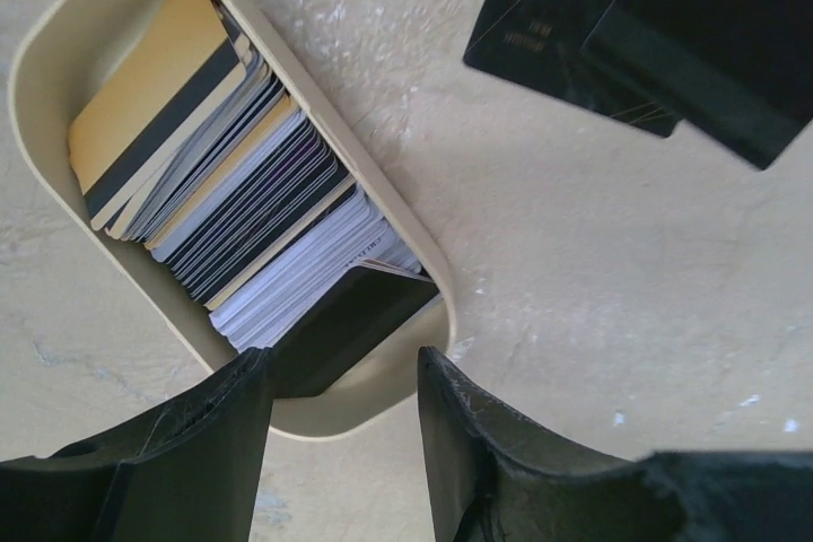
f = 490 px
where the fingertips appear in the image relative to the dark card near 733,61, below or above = Below
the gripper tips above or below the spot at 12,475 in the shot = Above
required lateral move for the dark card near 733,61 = Right
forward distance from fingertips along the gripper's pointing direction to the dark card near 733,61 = 3.6 inches
